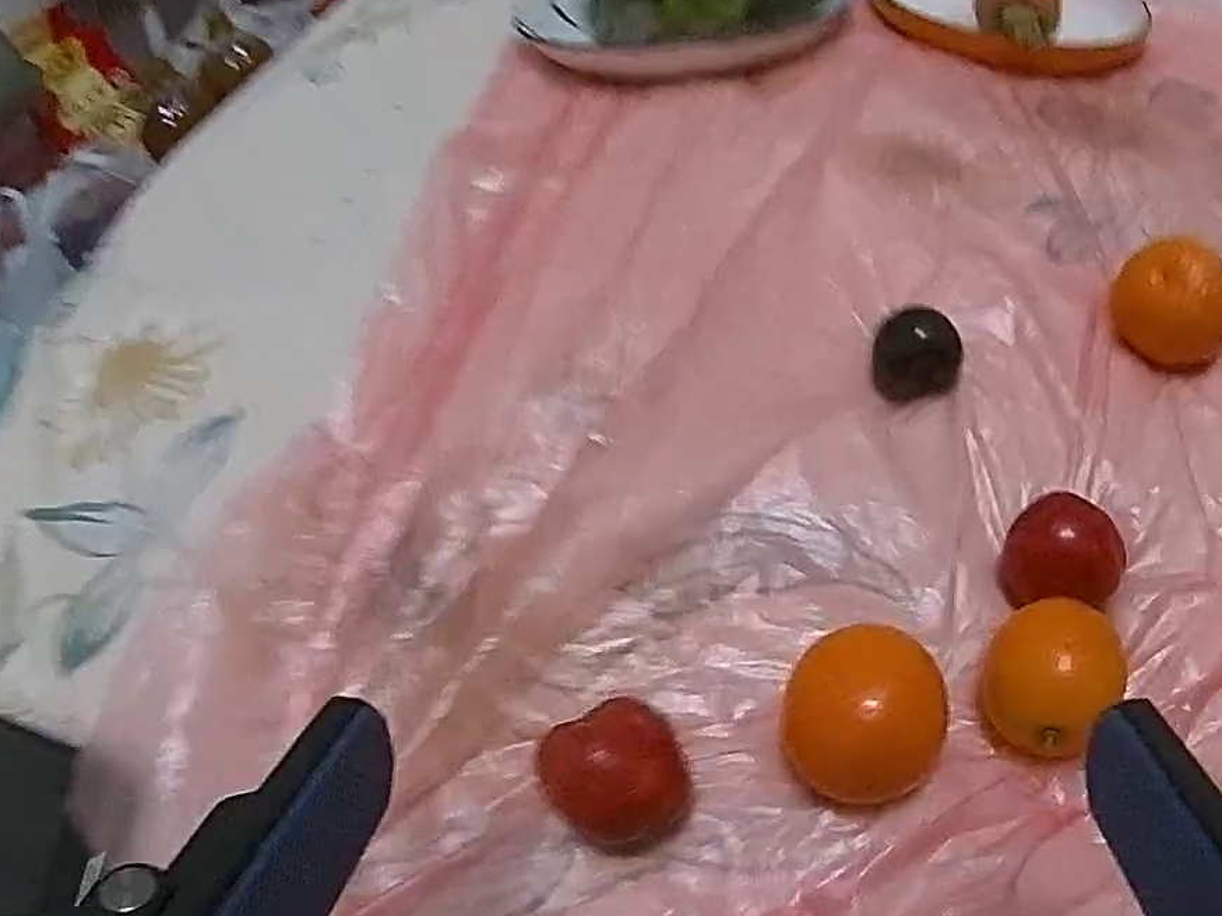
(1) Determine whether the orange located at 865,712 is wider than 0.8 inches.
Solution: Yes
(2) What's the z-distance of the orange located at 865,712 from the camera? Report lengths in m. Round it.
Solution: Roughly 0.18 meters.
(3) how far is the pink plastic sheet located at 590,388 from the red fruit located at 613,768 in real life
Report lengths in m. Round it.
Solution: approx 0.12 meters
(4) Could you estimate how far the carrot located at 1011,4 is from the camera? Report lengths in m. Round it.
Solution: 0.38 meters.
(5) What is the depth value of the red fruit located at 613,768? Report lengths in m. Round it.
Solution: It's about 0.17 meters away.
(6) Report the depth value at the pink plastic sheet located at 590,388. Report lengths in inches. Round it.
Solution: Roughly 10 inches from the viewpoint.
